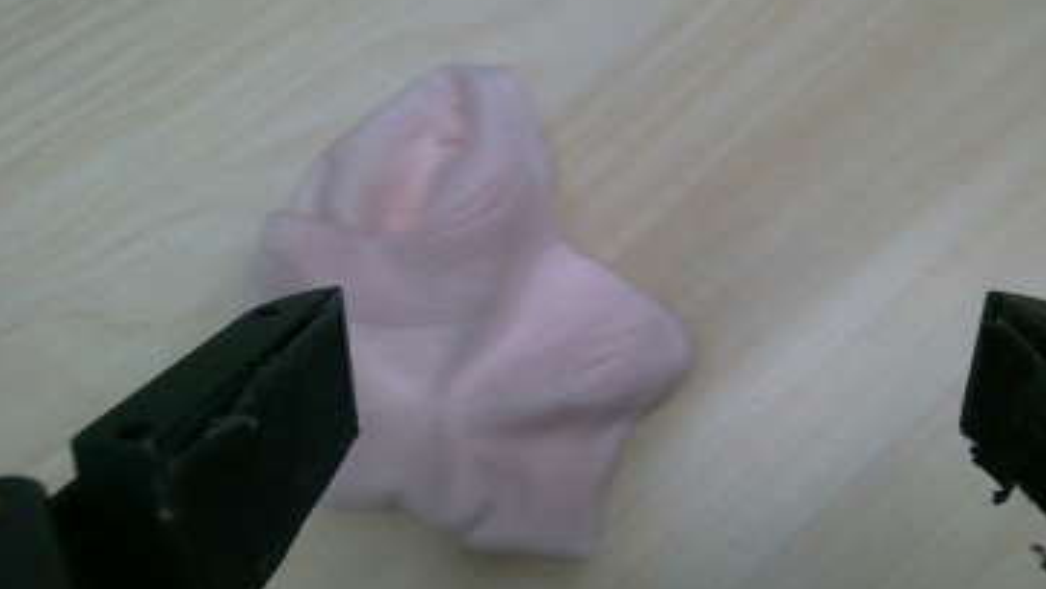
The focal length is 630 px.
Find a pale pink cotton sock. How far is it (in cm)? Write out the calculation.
Position in the image: (518, 353)
Edge pixels: (327, 152), (591, 542)
Size in the image = sqrt((591 - 327)^2 + (542 - 152)^2) = 471 px
Actual size: about 11.3 cm
Distance from the camera = focal length * actual size / size in the image = 630 * 11.3 / 471 = 15.1 cm
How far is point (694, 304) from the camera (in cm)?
15.7
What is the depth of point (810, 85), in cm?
16.8
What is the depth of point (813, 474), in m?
0.156
